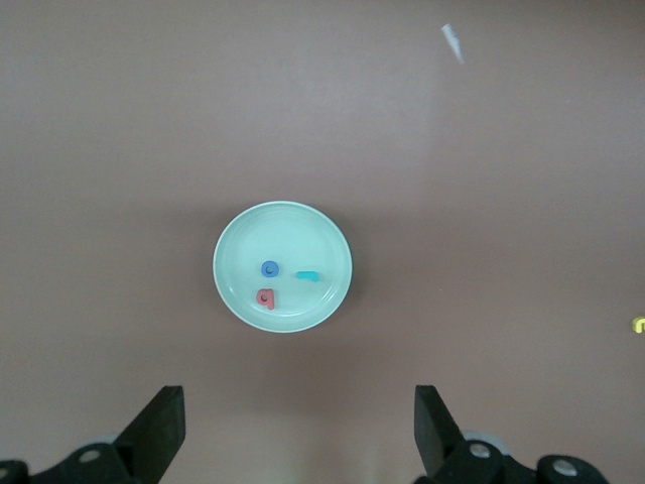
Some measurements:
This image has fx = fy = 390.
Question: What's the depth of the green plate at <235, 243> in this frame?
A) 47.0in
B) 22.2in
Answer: B)

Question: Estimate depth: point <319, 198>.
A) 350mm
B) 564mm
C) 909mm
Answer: B)

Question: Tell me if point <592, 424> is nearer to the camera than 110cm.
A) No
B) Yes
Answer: B)

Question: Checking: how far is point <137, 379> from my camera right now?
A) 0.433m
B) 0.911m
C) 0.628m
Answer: C)

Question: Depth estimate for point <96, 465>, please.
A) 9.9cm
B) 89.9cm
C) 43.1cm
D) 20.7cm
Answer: A)

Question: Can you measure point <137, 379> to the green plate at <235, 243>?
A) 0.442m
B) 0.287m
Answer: B)

